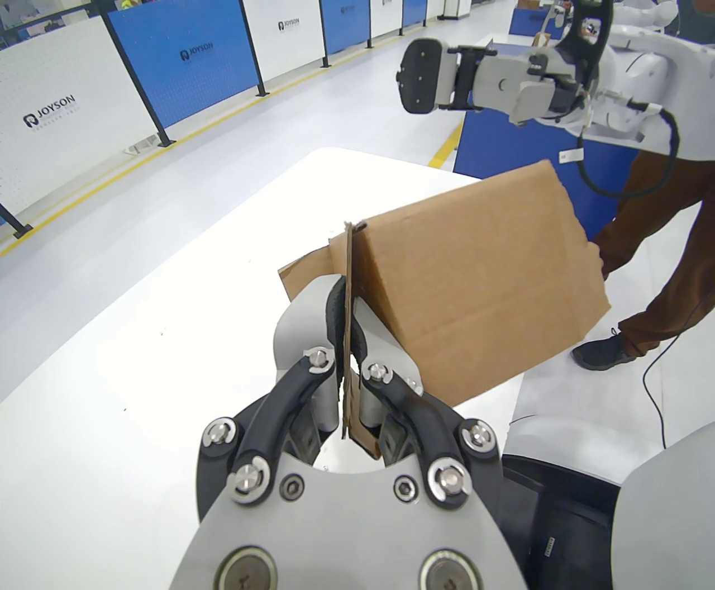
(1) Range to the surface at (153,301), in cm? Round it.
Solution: Somewhere near 43 cm.
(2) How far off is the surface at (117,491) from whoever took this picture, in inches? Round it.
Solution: About 11 in from the camera.
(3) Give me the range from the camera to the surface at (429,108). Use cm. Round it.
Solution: Looks like 25 cm.
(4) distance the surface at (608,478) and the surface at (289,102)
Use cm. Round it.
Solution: I get 372 cm.
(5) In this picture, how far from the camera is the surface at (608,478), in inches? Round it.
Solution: About 19 in from the camera.
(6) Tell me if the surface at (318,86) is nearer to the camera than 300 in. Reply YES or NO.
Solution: YES.
